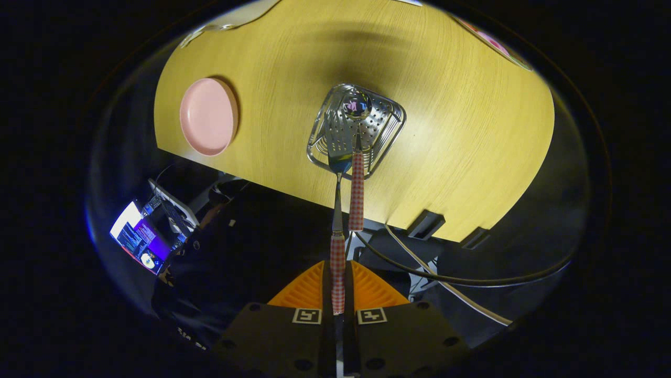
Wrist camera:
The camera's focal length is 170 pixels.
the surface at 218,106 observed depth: 24 cm
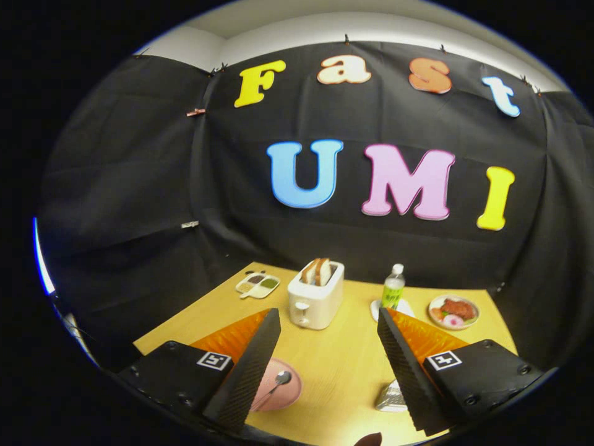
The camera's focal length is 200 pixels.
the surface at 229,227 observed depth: 113 cm
